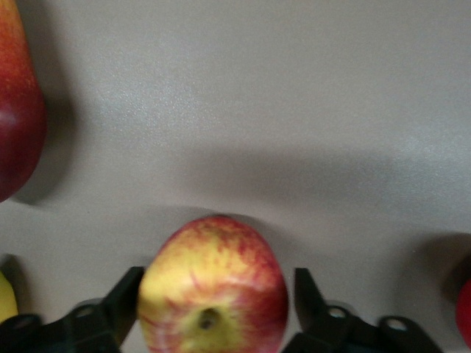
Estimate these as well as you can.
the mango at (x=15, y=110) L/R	left
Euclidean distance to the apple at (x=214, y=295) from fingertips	51 mm
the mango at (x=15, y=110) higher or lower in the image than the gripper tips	higher
